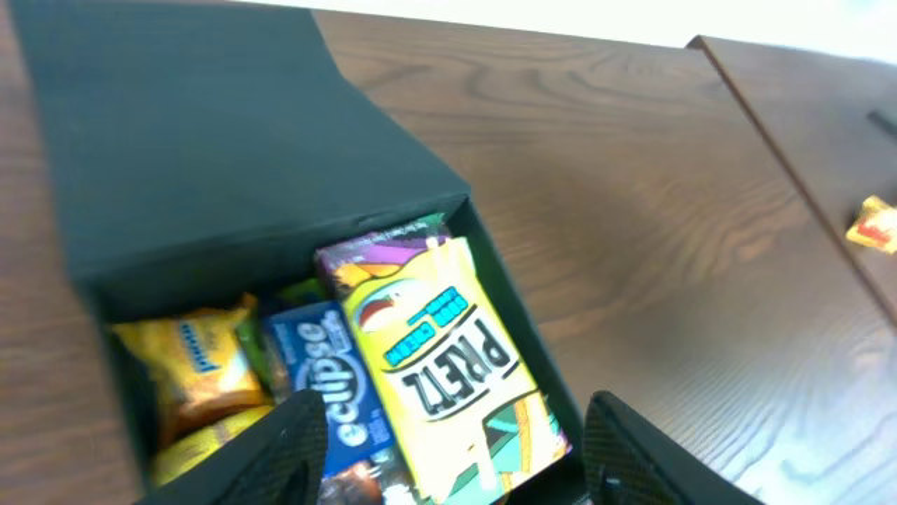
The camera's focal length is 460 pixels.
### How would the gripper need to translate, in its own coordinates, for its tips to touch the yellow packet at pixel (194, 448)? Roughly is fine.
left 11 centimetres, down 9 centimetres, forward 6 centimetres

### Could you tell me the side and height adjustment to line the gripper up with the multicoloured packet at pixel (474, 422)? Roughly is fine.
right 1 centimetre, down 10 centimetres

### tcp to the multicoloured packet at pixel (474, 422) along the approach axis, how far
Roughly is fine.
9 centimetres

